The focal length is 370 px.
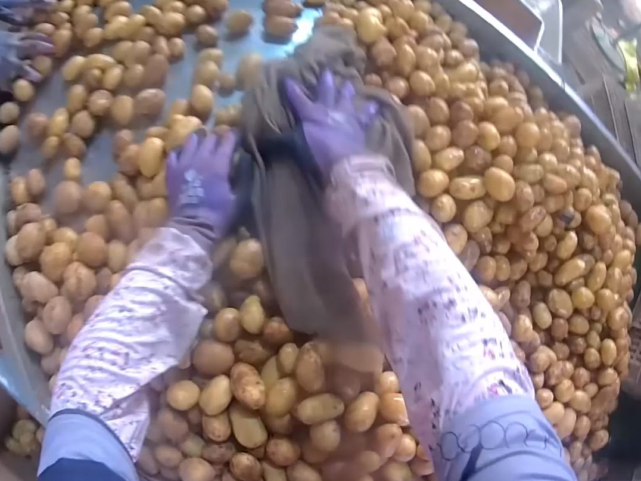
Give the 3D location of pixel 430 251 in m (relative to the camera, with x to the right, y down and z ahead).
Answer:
(0.089, 0.009, 0.287)

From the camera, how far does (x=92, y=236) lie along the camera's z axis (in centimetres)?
39.9

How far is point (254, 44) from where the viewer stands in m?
0.551

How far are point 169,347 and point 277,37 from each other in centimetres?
50.2

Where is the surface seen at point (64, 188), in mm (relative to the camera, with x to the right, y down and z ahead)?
(-364, -72, 420)

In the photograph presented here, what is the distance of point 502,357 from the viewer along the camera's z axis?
22.7cm

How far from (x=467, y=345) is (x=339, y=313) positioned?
18.7 cm

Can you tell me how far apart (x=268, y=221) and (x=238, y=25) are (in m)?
0.382

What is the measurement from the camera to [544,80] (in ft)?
1.965

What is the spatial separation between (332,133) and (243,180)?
4.66 inches

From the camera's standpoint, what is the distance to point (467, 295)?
26.1 cm

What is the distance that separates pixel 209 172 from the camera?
15.34 inches

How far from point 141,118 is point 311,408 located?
469 millimetres

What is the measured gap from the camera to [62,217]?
0.442 m

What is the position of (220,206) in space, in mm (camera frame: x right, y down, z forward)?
(-108, -36, 382)

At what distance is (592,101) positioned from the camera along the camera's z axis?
1.120 m

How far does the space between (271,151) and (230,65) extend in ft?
0.785

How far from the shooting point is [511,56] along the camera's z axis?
62.7 centimetres
